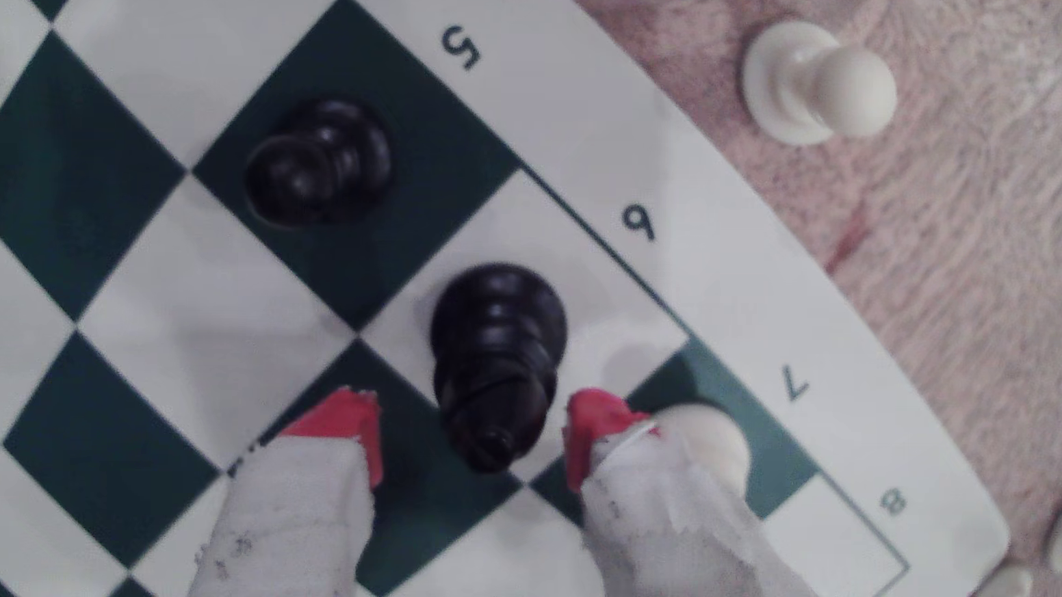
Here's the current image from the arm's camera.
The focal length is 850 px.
What's the bishop's width in cm?

1.7

